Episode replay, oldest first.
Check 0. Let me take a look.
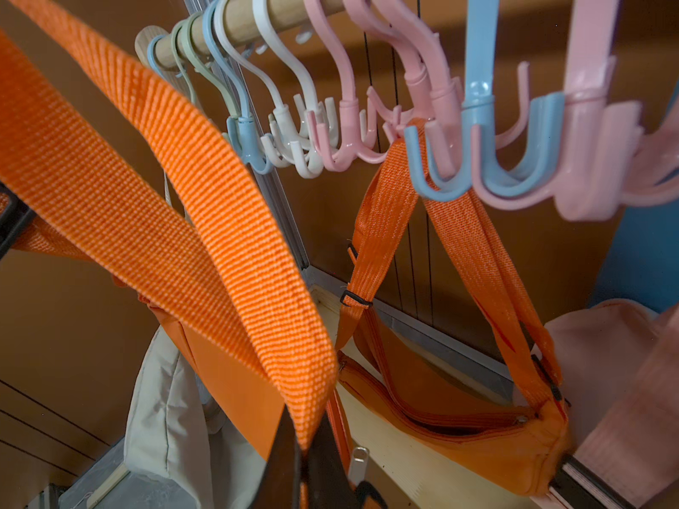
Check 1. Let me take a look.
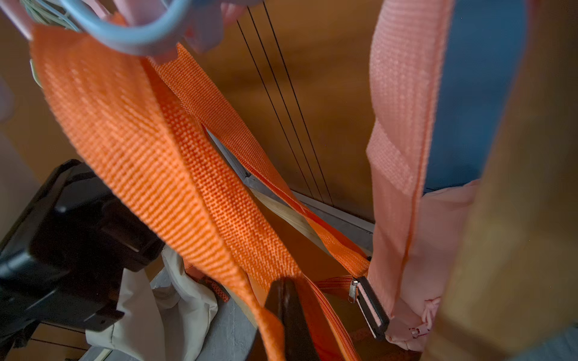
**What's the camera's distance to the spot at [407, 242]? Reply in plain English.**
The spot at [407, 242] sits about 10.3 centimeters away.

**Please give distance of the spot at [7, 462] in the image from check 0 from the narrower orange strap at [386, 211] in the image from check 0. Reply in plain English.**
Estimated: 81.0 centimeters.

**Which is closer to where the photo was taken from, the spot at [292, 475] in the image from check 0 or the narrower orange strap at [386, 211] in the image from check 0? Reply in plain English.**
It looks like the spot at [292, 475] in the image from check 0 is nearer.

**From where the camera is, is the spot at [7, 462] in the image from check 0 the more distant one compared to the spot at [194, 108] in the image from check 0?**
yes

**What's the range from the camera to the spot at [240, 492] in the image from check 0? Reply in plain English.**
44.9 centimeters from the camera.

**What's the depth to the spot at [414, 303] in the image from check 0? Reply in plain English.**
The spot at [414, 303] in the image from check 0 sits about 63.8 centimeters away.

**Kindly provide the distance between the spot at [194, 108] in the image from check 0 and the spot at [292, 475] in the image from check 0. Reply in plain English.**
Somewhere around 8.1 centimeters.

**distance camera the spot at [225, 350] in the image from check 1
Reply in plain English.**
Looks like 42.9 centimeters.

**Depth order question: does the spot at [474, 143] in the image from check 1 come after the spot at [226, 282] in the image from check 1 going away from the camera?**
yes

